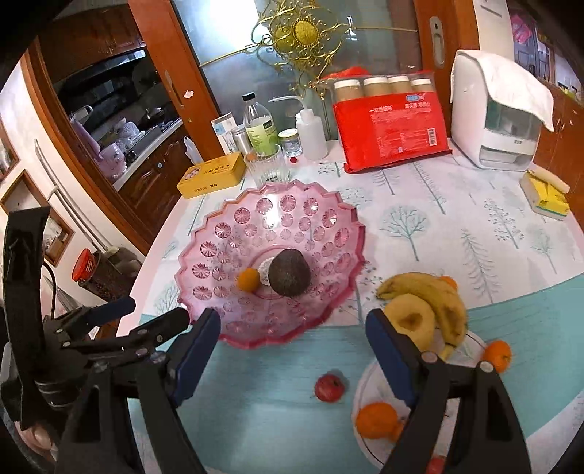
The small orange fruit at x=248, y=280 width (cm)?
about 3.5 cm

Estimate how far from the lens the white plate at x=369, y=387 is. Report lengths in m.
about 0.217 m

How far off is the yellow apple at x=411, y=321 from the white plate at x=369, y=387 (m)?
about 0.094 m

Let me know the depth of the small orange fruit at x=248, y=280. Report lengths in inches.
about 12.6 in

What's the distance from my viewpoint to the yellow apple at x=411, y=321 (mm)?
about 204 mm

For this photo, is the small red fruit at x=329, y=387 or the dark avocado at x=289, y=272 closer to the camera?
the small red fruit

